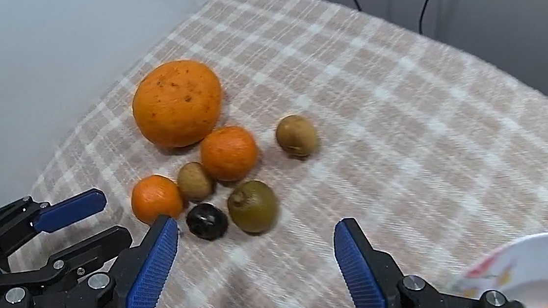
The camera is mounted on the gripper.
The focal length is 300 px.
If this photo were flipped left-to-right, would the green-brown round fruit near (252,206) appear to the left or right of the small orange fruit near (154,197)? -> Left.
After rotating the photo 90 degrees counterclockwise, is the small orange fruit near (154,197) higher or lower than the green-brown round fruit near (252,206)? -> Lower.
